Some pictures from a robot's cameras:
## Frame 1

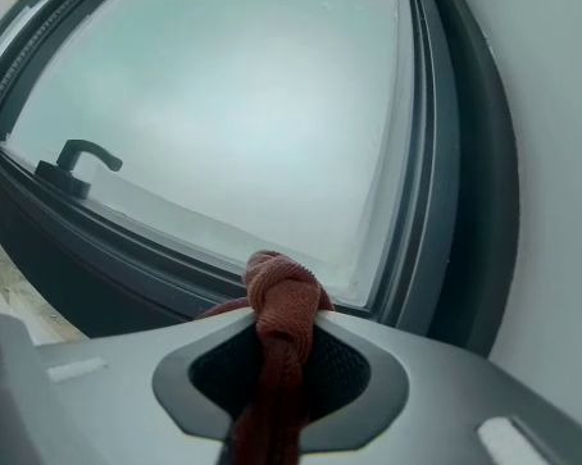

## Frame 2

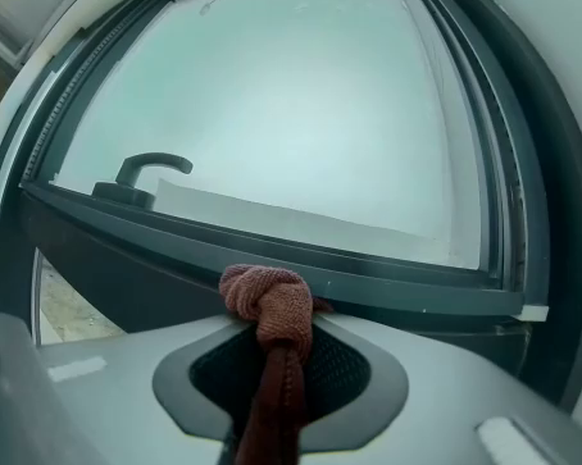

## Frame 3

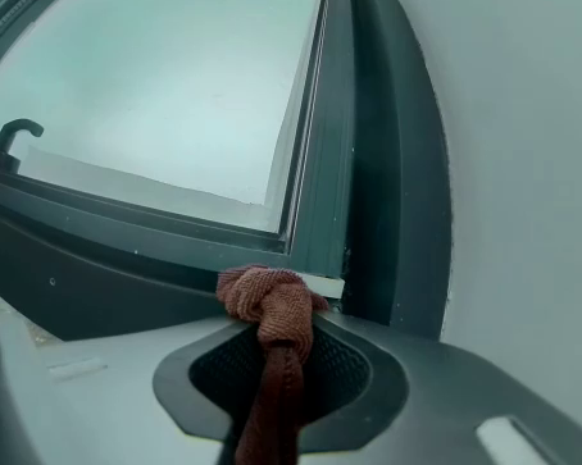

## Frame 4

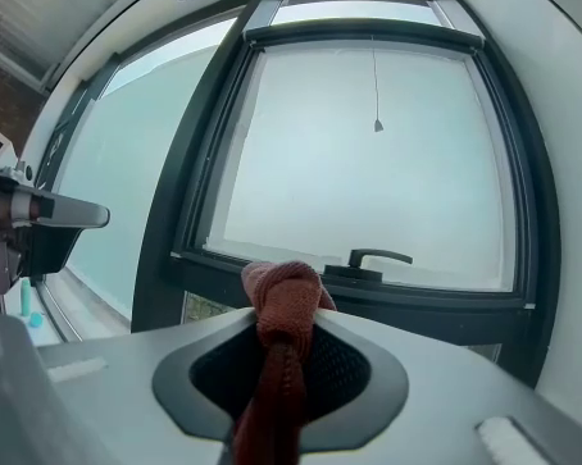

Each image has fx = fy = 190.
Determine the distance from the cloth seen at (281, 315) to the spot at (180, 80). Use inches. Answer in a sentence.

The actual distance between the cloth seen at (281, 315) and the spot at (180, 80) is close to 41.1 inches.

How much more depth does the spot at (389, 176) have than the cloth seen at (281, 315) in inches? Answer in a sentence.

Taking the cloth seen at (281, 315) as the reference, the spot at (389, 176) is farther away by 13.6 inches.

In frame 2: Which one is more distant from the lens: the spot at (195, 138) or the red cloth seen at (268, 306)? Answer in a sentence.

For the spot at (195, 138) versus the red cloth seen at (268, 306), the deeper object is the spot at (195, 138).

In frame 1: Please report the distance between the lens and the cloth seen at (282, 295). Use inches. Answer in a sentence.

The camera sees the cloth seen at (282, 295) at a depth of 3.5 inches.

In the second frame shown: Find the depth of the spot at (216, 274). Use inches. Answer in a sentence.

The camera sees the spot at (216, 274) at a depth of 4.3 inches.

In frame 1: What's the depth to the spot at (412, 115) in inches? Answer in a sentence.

In camera coordinates, the spot at (412, 115) has a depth of 6.7 inches.

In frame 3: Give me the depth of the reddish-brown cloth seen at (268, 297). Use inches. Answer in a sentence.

The z-distance from the camera to the reddish-brown cloth seen at (268, 297) is 3.5 inches.

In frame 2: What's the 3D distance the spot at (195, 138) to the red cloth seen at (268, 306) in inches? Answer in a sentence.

Taking depth into account, the spot at (195, 138) and the red cloth seen at (268, 306) are 9.5 inches apart.

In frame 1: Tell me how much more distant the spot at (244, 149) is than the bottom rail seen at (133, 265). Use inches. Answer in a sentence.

Along the optical axis, the spot at (244, 149) lies beyond the bottom rail seen at (133, 265) by 3.5 inches.

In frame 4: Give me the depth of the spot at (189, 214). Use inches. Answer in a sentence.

Along the camera's viewing axis, the spot at (189, 214) is 17.3 inches out.

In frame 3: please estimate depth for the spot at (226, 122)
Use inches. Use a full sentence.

The distance from the camera to the spot at (226, 122) comes out to 7.4 inches.

